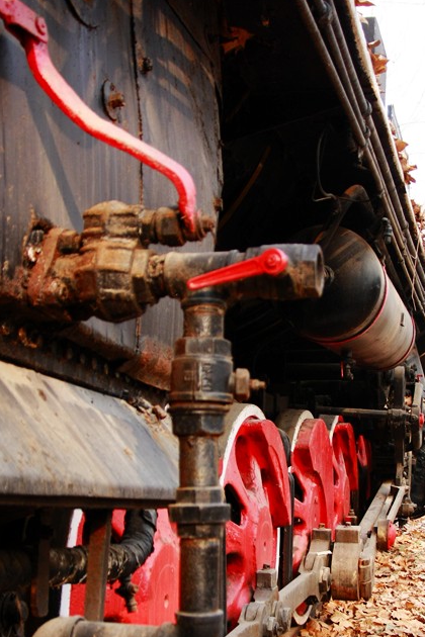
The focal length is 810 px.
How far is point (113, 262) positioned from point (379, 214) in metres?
3.57

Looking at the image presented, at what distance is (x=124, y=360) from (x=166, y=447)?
0.27 m

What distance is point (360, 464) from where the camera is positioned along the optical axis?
932 centimetres

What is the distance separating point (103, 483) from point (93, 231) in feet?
1.69

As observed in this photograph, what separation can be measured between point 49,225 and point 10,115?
22 centimetres

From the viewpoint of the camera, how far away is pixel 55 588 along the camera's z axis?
201cm

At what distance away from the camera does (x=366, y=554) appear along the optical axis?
5.89 m

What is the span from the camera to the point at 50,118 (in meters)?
1.78

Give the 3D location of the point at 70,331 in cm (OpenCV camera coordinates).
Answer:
(-31, 3, 181)

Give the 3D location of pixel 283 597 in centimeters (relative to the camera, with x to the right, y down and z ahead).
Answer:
(37, 148, 412)

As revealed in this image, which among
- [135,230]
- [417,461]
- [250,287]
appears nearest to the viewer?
[250,287]

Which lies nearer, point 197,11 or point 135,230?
point 135,230

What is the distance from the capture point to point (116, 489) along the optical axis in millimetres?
1632

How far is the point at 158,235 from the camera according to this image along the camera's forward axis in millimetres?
1670

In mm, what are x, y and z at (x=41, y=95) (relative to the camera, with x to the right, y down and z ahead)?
(-344, -447, 1758)

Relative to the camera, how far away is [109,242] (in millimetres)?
1658

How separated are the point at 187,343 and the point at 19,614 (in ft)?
2.59

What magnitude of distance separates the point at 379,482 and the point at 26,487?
9.12 meters

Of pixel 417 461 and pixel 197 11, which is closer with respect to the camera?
pixel 197 11

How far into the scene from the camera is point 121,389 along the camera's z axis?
2.21 metres

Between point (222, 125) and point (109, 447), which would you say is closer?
point (109, 447)

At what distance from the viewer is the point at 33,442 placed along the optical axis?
1420 millimetres

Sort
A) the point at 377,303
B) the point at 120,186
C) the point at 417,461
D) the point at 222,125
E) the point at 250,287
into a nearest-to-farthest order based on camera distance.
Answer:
the point at 250,287 < the point at 120,186 < the point at 222,125 < the point at 377,303 < the point at 417,461
